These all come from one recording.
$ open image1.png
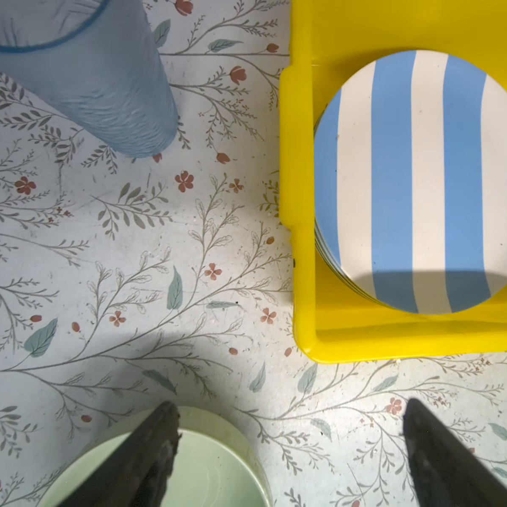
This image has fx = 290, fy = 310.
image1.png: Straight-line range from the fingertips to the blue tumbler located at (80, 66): 163 mm.
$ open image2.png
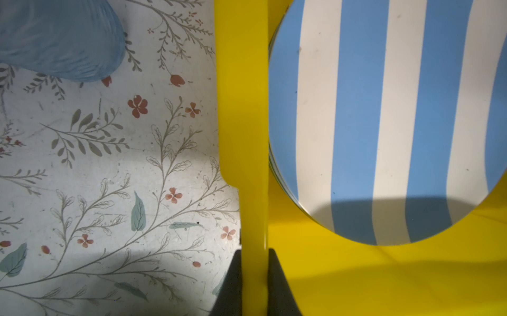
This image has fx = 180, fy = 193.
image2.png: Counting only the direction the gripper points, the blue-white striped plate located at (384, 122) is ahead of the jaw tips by 68 mm.
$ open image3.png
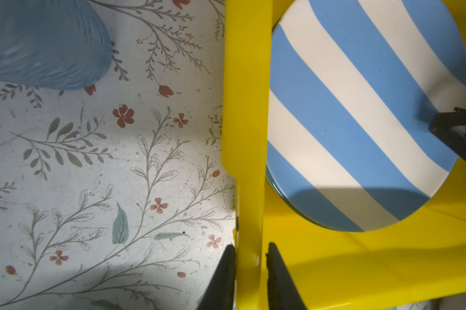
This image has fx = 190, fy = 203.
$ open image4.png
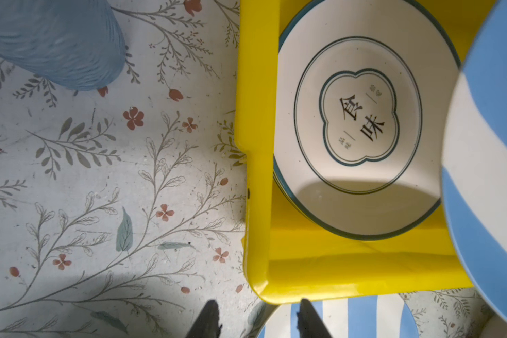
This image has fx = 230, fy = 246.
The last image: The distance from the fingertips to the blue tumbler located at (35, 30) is 154 mm.
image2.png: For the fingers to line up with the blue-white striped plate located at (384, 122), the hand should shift 100 mm right.
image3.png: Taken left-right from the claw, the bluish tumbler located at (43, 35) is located 97 mm left.
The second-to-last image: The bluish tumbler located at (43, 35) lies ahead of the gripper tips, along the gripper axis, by 41 mm.
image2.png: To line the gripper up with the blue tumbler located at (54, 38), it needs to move 104 mm left.
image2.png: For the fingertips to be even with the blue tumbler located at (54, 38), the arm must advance 51 mm.
